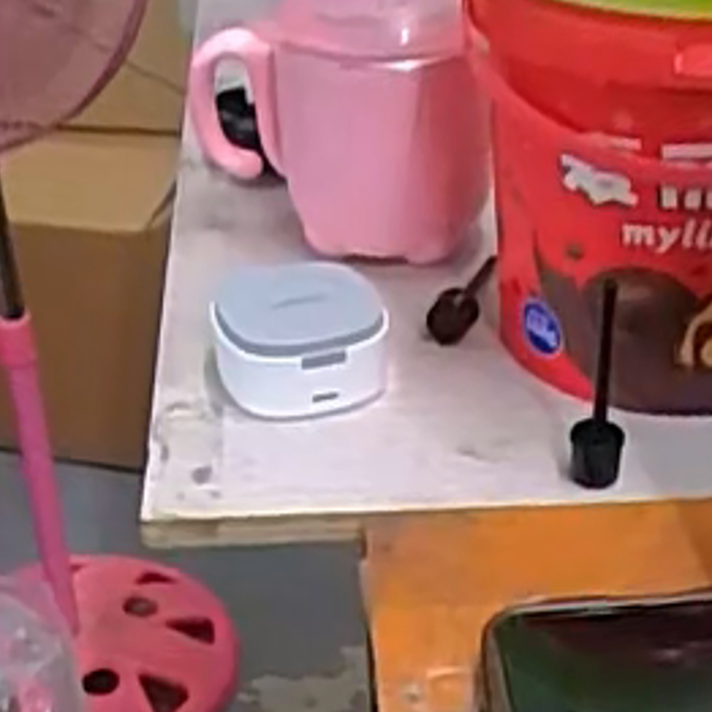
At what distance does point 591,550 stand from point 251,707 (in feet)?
3.371

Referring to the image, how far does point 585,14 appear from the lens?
41.1 centimetres

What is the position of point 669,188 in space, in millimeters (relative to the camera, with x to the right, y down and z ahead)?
(86, -46, 428)

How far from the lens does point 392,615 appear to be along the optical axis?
39.3 centimetres

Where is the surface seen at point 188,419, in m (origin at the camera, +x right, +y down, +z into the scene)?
(-0.053, 0.020, 0.477)

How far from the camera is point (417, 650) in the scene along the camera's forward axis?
0.381 metres

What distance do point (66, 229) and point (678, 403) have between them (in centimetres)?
118.5

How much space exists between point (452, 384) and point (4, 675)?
1.152 feet

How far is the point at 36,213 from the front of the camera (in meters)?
1.594

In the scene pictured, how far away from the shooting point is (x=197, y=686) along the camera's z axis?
135.4 centimetres

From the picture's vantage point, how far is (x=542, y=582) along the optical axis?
39.3cm

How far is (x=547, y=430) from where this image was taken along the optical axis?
1.517ft

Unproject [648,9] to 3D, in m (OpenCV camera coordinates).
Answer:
(0.075, -0.089, 0.399)

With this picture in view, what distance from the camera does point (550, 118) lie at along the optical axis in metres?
0.435

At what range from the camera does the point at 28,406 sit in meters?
1.268
